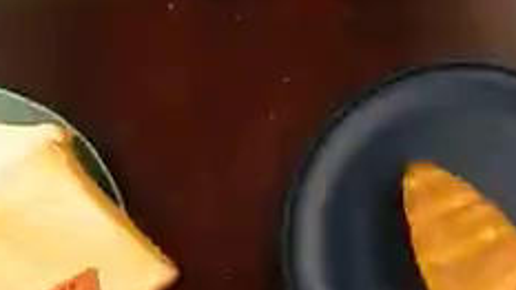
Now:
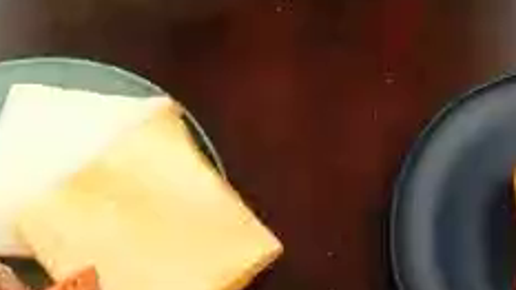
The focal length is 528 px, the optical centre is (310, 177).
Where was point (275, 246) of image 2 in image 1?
[171, 272]
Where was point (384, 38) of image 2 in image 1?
[280, 32]
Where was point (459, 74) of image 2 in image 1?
[356, 68]
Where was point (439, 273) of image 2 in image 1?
[330, 278]
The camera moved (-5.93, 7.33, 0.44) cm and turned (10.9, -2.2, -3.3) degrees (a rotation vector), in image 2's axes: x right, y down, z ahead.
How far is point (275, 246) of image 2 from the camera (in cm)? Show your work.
Same point in image 1: (171, 272)
Lens distortion: small
Corrected for the turn = (171, 272) rotated by (-10.9, 2.2, 3.3) degrees = (177, 371)
Disparity in y = 371 - 246 = 125 px
Pixels from centre = 371 - 177 = 194 px
Depth = (focal length · move down - pixels from centre · move ahead) / disparity = (528 · 7.33 - 194 · 0.44) / 125 = (3870.24 - 85.36) / 125 = 3784.88 / 125 = 30.3 cm
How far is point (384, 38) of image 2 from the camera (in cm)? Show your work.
Same point in image 1: (280, 32)
Lens distortion: small
Corrected for the turn = (280, 32) rotated by (-10.9, 2.2, 3.3) degrees = (306, 135)
Disparity in y = 135 - 38 = 97 px
Pixels from centre = 135 - 177 = -42 px
Depth = (focal length · move down - pixels from centre · move ahead) / disparity = (528 · 7.33 - (-42) · 0.44) / 97 = (3870.24 - (-18.48)) / 97 = 3888.72 / 97 = 40.1 cm
